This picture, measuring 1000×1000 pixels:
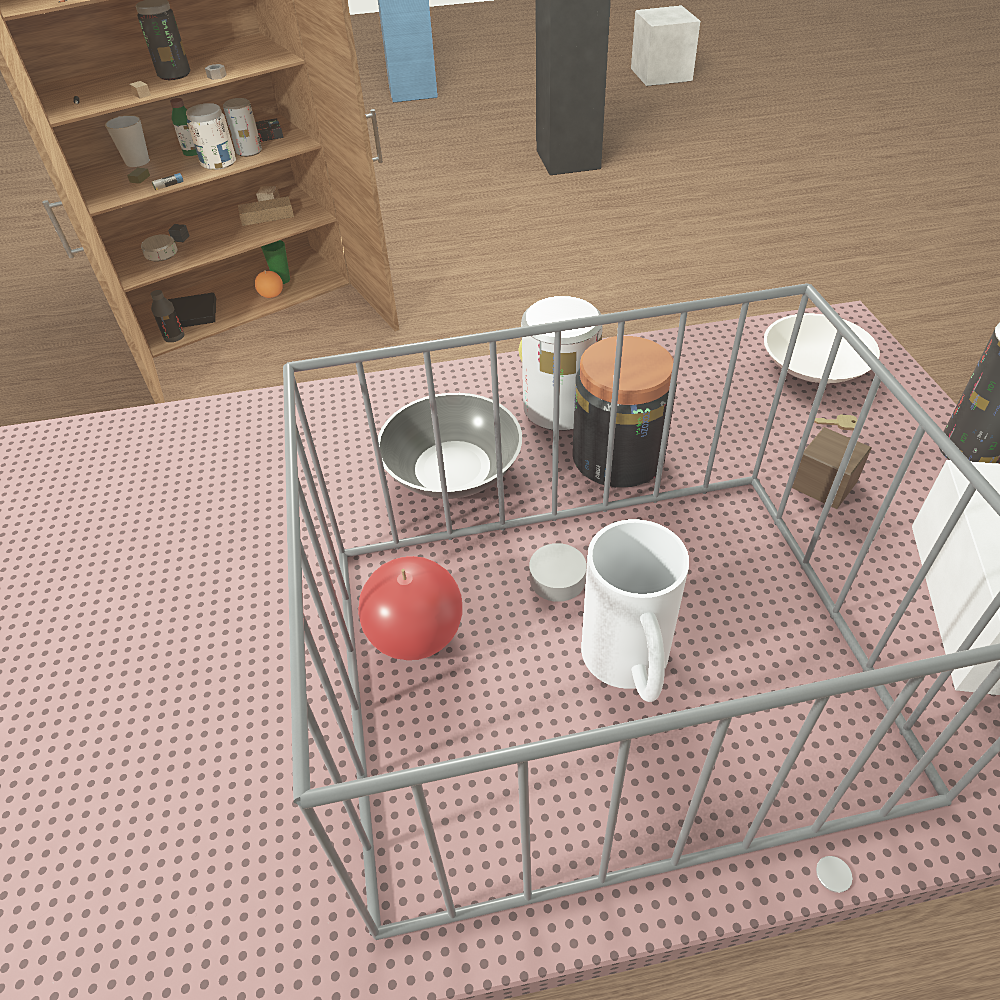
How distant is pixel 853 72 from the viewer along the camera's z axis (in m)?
3.34

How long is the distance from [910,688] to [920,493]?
1.280ft

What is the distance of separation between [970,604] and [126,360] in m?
2.11

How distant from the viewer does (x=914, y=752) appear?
527mm

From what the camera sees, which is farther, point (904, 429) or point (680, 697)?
point (904, 429)

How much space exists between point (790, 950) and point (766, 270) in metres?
1.81

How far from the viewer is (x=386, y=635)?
1.819 feet

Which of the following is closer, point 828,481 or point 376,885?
point 376,885

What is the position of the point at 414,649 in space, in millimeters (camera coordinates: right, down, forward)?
(-61, 107, 559)

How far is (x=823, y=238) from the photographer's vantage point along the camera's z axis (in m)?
2.41

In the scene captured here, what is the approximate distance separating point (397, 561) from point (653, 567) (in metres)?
0.19

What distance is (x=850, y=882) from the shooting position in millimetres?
477

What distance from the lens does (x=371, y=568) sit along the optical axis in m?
0.66

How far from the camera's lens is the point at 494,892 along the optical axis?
0.48 metres

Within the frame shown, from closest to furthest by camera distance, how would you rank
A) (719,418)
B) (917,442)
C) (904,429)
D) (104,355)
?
1. (917,442)
2. (719,418)
3. (904,429)
4. (104,355)

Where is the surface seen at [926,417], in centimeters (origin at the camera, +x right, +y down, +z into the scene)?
(25.1, -4.9, 46.1)

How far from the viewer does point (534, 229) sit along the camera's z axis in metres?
2.52
